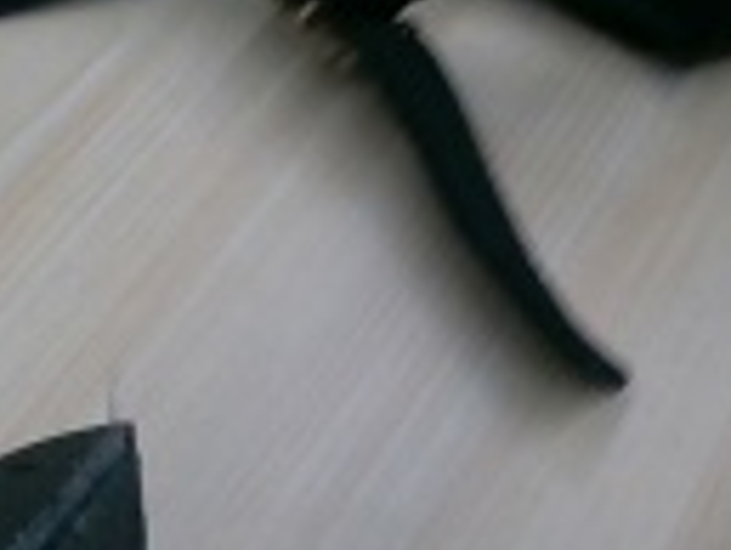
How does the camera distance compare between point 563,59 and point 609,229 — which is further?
point 563,59

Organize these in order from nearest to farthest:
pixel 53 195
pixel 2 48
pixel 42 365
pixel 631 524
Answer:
pixel 631 524
pixel 42 365
pixel 53 195
pixel 2 48

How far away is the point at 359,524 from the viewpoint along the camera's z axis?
0.165m

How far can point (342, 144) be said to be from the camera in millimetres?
209

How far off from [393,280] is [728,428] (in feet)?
0.181

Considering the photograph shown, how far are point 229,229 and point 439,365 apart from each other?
0.137 feet

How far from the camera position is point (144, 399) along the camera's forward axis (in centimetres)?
18.0

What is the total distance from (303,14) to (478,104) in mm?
35

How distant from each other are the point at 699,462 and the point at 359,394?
0.049 m

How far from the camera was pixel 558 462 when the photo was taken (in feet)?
0.555

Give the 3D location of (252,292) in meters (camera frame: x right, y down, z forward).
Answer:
(-0.017, 0.003, 0.191)

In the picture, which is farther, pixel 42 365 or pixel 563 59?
pixel 563 59

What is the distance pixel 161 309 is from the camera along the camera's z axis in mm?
190

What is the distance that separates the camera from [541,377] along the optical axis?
178 mm

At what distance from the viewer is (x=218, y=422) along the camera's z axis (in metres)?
0.176

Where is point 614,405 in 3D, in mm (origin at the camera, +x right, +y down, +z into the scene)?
(36, 19, 174)

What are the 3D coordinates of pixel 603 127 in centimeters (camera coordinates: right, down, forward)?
(4.0, -2.4, 20.9)

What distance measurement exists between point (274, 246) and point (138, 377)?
30 millimetres

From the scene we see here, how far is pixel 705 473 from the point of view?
0.547ft

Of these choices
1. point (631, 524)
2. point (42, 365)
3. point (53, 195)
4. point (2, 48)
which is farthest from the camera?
point (2, 48)

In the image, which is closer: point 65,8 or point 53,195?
point 53,195

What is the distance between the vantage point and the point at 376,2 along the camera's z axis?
20.7 centimetres
